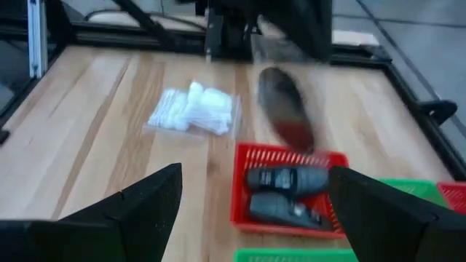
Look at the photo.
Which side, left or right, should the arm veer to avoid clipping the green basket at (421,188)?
Left

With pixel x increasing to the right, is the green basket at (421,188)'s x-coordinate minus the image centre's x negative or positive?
Positive

